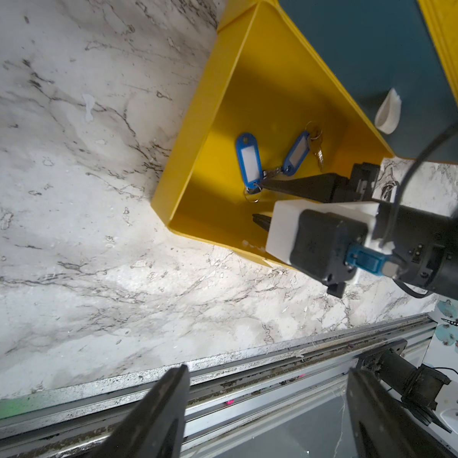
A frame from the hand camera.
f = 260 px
<question>State the gripper-frame displacement from the fingertips to the blue tag at <246, 144>.</question>
<answer>The three-part move needed to put the fingertips on the blue tag at <246, 144> is 0.018 m left, 0.051 m up and 0.177 m forward.</answer>
